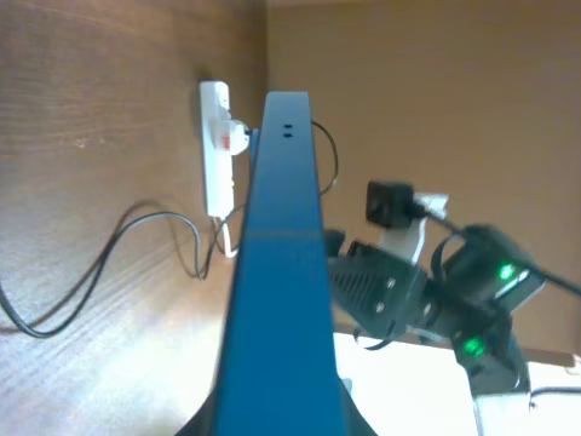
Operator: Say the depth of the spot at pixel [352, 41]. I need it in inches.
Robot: 34.4 in.
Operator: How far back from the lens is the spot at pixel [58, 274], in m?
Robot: 0.327 m.
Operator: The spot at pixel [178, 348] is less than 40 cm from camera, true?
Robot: No.
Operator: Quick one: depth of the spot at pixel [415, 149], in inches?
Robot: 35.5 in.
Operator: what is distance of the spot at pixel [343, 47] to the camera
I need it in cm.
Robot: 88.1 cm.
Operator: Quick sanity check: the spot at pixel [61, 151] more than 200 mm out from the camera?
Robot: Yes.
